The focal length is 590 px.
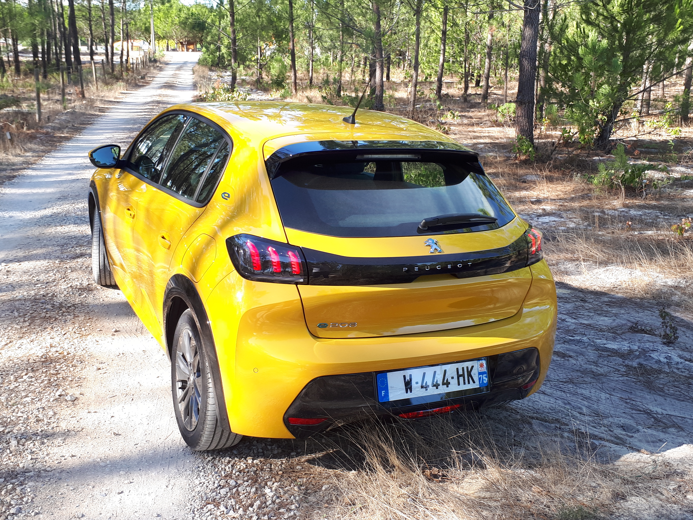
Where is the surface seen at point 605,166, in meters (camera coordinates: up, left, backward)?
(1.65, -4.56, -10.45)

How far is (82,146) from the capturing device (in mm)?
14697

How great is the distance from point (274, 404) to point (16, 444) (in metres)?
1.47

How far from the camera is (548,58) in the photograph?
13.7 m

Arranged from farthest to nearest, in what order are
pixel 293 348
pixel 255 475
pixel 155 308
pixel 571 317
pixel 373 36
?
pixel 373 36, pixel 571 317, pixel 155 308, pixel 255 475, pixel 293 348

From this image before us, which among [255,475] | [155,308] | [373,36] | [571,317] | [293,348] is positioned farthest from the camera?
[373,36]

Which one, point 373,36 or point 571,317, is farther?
point 373,36

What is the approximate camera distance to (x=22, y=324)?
4.33 metres

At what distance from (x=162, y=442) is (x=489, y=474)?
1623mm

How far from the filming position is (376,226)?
99.5 inches

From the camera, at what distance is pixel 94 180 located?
4998 mm

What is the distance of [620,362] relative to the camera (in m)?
4.00

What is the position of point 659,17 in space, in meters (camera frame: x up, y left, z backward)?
(5.08, -6.55, -12.46)

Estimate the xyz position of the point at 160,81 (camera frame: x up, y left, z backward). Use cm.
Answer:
(1408, 1473, -4599)

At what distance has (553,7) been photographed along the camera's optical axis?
1110cm

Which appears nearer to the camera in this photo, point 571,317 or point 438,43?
point 571,317

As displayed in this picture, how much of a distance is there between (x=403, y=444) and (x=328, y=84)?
3012 cm

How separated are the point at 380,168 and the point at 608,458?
1.80 metres

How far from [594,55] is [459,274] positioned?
11.5 metres

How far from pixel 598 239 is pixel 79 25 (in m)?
70.2

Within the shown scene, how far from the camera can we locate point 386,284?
2397 millimetres

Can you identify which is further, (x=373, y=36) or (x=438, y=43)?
(x=438, y=43)

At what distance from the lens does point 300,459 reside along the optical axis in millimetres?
2921
